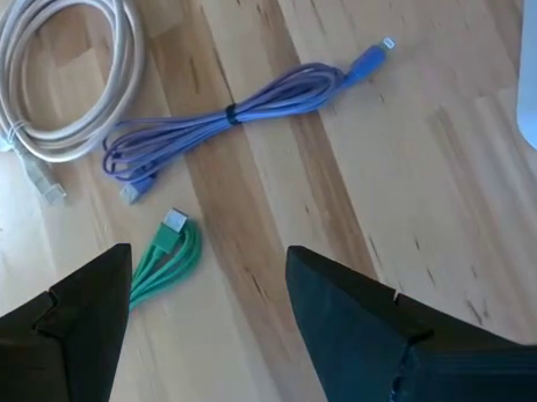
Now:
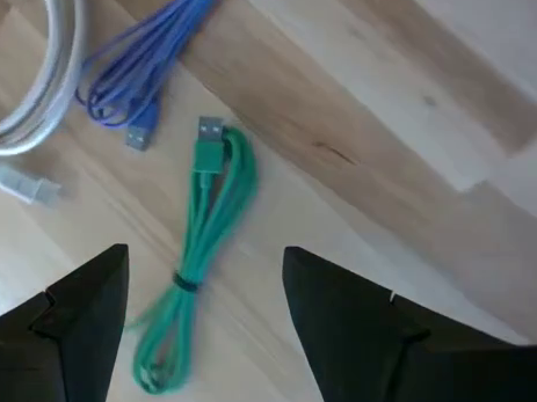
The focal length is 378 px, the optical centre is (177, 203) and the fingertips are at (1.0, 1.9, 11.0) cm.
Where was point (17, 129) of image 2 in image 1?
[56, 142]
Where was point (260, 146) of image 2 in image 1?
[207, 246]
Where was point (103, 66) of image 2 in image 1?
[131, 133]
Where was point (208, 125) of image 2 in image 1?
[175, 216]
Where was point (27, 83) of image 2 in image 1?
[78, 114]
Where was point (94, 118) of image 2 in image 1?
[106, 170]
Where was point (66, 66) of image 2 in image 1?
[109, 116]
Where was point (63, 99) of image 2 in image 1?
[97, 137]
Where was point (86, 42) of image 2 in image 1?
[127, 110]
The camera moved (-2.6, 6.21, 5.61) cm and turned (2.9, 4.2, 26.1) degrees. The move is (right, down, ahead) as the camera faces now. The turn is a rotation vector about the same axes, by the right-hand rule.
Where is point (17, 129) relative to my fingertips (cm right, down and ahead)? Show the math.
In image 1: (56, 142)
Lens distortion: small
With the camera's turn undone = (56, 142) rotated by (-2.9, -4.2, -26.1) degrees = (15, 226)
Parallax in y = 226 - 129 = 97 px
Pixels from centre = 226 - 203 = 23 px
Depth = (focal length · move down - pixels from centre · move ahead) / parallax = (378 · 6.21 - 23 · 5.61) / 97 = (2347.38 - 129.03) / 97 = 2218.35 / 97 = 22.9 cm
Right of the camera ≈ -9.8 cm
Down from the camera ≈ -4.6 cm
Offset = (right, down, depth) - fingertips = (-9.8, -4.6, 22.9) - (1.0, 1.9, 11.0) = (-10.8, -6.5, 11.9) cm
Would closing now pinch that exact spot? no
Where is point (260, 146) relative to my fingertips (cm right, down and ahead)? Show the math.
In image 1: (207, 246)
Lens distortion: small
With the camera's turn undone = (207, 246) rotated by (-2.9, -4.2, -26.1) degrees = (200, 253)
Parallax in y = 253 - 146 = 107 px
Pixels from centre = 253 - 203 = 50 px
Depth = (focal length · move down - pixels from centre · move ahead) / parallax = (378 · 6.21 - 50 · 5.61) / 107 = (2347.38 - 280.5) / 107 = 2066.88 / 107 = 19.3 cm
Right of the camera = (x - centre x) · depth / focal length = (260 - 177) · 19.3 / 378 = 4.2 cm
Down from the camera = (y - centre y) · depth / focal length = (146 - 203) · 19.3 / 378 = -2.9 cm
Offset = (right, down, depth) - fingertips = (4.2, -2.9, 19.3) - (1.0, 1.9, 11.0) = (3.2, -4.8, 8.3) cm
Would closing now pinch that exact spot? no
